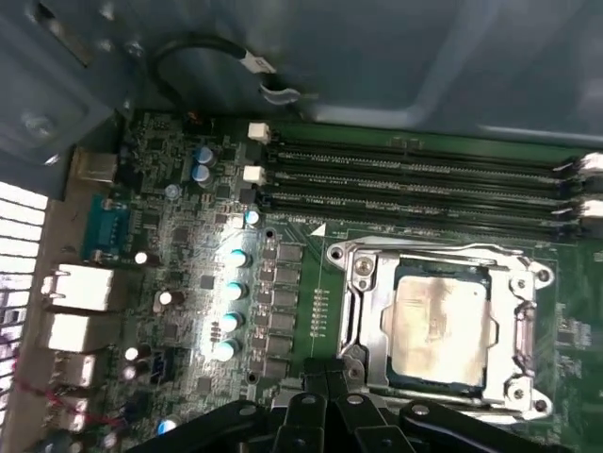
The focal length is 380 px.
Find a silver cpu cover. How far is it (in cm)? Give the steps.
Position in the image: (440, 329)
Opposite edges: (342, 323), (532, 335)
Apparent size = sqrt((532 - 342)**2 + (335 - 323)**2) = 190 px
Real size ~ 8.2 cm
Depth = focal length * real size / apparent size = 380 * 8.2 / 190 = 16.4 cm
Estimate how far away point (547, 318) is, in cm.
16.6
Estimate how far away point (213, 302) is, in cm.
17.4
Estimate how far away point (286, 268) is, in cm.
16.8
